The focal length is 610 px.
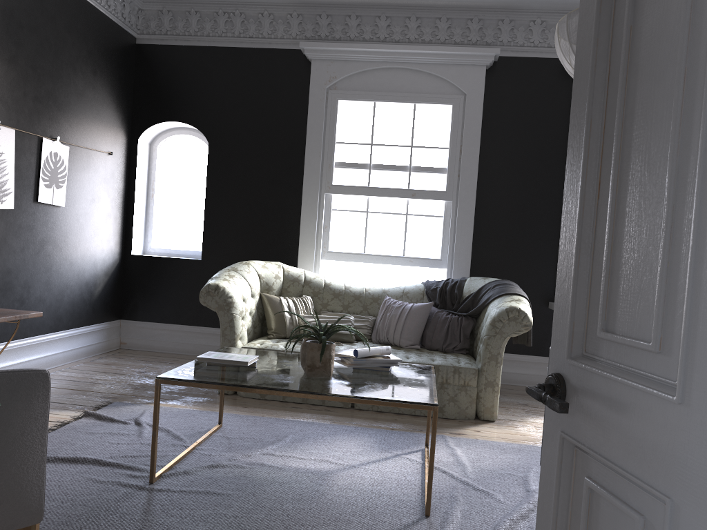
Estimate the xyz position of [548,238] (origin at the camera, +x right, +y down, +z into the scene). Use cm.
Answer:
(206, -41, 646)

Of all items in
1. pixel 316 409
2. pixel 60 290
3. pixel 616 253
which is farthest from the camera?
pixel 60 290

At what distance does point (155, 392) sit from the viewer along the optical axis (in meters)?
3.15

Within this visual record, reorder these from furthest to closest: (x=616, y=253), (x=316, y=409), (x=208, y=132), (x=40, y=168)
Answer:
(x=208, y=132) > (x=40, y=168) > (x=316, y=409) > (x=616, y=253)

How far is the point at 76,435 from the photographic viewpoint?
384 cm

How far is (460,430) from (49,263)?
156 inches

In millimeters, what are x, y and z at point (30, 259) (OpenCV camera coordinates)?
(-2822, -152, 5341)

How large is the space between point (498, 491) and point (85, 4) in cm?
566

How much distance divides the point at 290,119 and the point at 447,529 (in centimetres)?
499

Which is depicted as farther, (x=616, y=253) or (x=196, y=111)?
(x=196, y=111)

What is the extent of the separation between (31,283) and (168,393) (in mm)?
1597

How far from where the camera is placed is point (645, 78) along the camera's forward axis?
3.88 feet

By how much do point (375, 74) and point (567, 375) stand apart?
569cm

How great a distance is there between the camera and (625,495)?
1.16 meters

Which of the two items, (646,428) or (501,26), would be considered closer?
(646,428)

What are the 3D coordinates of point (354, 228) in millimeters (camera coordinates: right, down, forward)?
(11, -527, 6659)

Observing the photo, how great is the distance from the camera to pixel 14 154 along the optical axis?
504cm

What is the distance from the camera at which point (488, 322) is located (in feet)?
16.3

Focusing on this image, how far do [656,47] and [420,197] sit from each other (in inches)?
211

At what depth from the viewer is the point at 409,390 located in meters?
3.24

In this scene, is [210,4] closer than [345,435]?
No

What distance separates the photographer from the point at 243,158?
681 cm

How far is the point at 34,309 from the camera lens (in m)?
5.45
